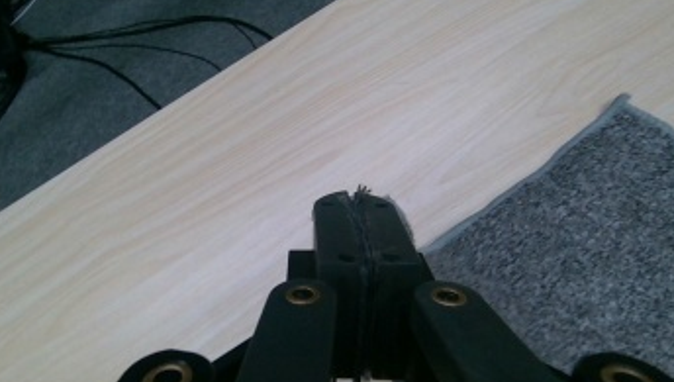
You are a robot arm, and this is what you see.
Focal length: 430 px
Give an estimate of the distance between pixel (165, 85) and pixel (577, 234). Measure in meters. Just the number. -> 1.220
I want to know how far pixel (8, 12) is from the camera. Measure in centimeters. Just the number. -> 146.6
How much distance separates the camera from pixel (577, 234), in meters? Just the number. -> 0.230
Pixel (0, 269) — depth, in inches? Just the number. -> 11.2
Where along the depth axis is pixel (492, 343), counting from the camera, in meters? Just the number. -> 0.062
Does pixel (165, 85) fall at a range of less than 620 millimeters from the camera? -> No
